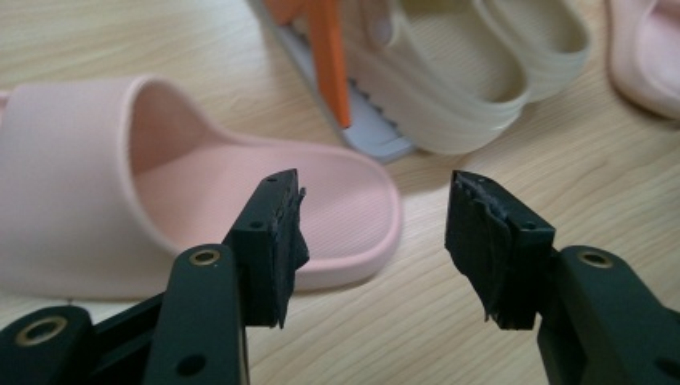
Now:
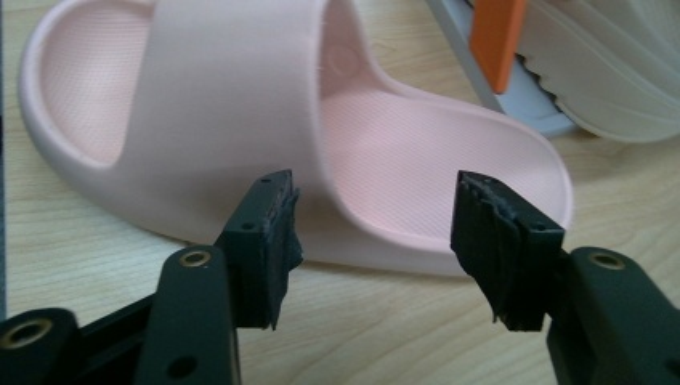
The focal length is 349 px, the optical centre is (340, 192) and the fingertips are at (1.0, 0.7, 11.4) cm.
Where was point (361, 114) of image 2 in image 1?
[212, 167]
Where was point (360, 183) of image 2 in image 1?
[209, 226]
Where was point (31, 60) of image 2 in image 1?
out of view
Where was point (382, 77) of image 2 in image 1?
[226, 133]
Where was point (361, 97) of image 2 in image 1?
[211, 152]
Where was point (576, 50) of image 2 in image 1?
[395, 87]
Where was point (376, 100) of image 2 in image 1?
[223, 153]
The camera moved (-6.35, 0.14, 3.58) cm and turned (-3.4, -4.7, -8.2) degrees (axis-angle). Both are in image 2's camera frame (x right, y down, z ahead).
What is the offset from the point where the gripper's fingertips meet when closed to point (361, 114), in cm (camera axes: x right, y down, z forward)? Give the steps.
Match in image 1: (212, 167)
Lens distortion: small
Without the rotation = (212, 167) rotated by (3.4, 4.7, 8.2) degrees = (249, 131)
Disparity in x = 249 - 361 = -112 px
Pixels from centre = 249 - 340 = -91 px
Depth = (focal length * move right - pixels from centre * move ahead) / disparity = (349 * (-6.35) - (-91) * 3.58) / (-112) = (-2216.15 - (-325.78)) / (-112) = -1890.37 / (-112) = 16.9 cm
Right of the camera = (x - centre x) * depth / focal length = (361 - 340) * 16.9 / 349 = 1.0 cm
Down from the camera = (y - centre y) * depth / focal length = (114 - 192) * 16.9 / 349 = -3.8 cm
From the fingertips = (right, down, depth) - fingertips = (1.0, -3.8, 16.9) - (1.0, 0.7, 11.4) = (0.0, -4.5, 5.5) cm
If I closed now, would that point be between the fingertips? no
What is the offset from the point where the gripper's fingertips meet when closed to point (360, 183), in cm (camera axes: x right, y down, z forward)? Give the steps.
Match in image 1: (209, 226)
Lens distortion: small
Without the rotation = (209, 226) rotated by (3.4, 4.7, 8.2) degrees = (239, 188)
Disparity in x = 239 - 360 = -121 px
Pixels from centre = 239 - 340 = -101 px
Depth = (focal length * move right - pixels from centre * move ahead) / disparity = (349 * (-6.35) - (-101) * 3.58) / (-121) = (-2216.15 - (-361.58)) / (-121) = -1854.57 / (-121) = 15.3 cm
Right of the camera = (x - centre x) * depth / focal length = (360 - 340) * 15.3 / 349 = 0.9 cm
Down from the camera = (y - centre y) * depth / focal length = (183 - 192) * 15.3 / 349 = -0.4 cm
From the fingertips = (right, down, depth) - fingertips = (0.9, -0.4, 15.3) - (1.0, 0.7, 11.4) = (-0.1, -1.1, 3.9) cm
If I closed now, would that point be between the fingertips? no
